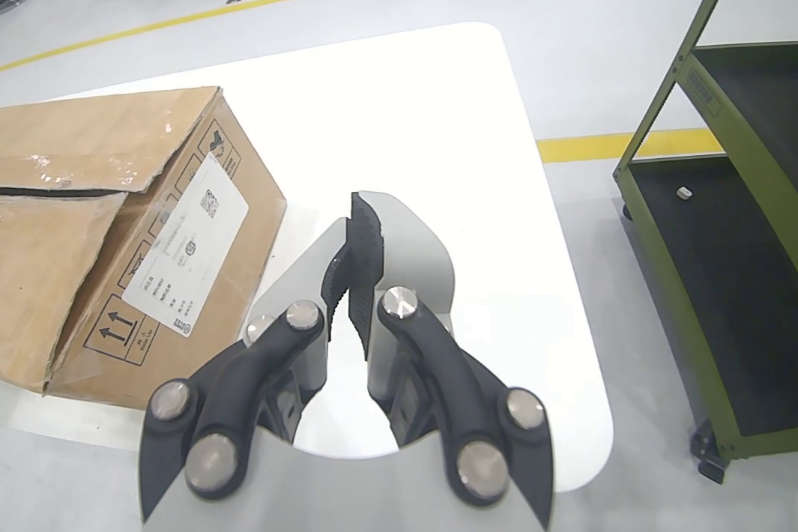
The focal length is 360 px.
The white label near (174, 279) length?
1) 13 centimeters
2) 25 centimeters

1

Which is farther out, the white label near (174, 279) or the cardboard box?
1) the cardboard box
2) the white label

2

